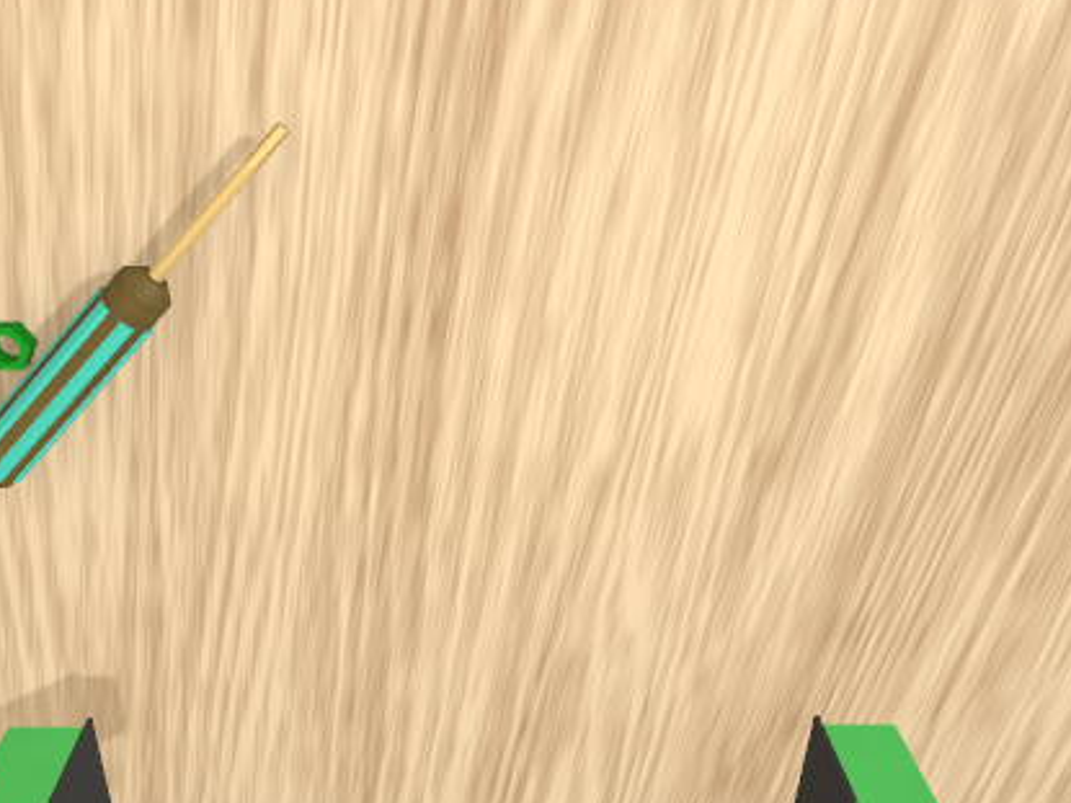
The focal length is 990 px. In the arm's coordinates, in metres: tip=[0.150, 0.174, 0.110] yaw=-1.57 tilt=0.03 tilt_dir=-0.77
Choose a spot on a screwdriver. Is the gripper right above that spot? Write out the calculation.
Screwdriver: pixel (91, 349)
Where the gripper would land: (449, 442)
Offset right in the image ≈ -0.074 m
Offset up in the image ≈ 0.028 m
Image right, in the arm's axes = (cos(yaw), sin(yaw)) = (cos(-1.57), sin(-1.57)) = (0.001, -1.000)
Image up, in the arm's axes = (-sin(yaw), cos(yaw)) = (1.000, 0.001)
Move = offset right × image right + offset up × image up = -0.074 × (0.001, -1.000) + 0.028 × (1.000, 0.001) = (0.028, 0.074) m
New position = tip + move = (0.150, 0.174) + (0.028, 0.074) = (0.178, 0.248) m
Distance to move = √(0.028² + 0.074²) = 0.079 m
Lined up (within 0.02 m)? 0.079 ≥ 0.02, so no
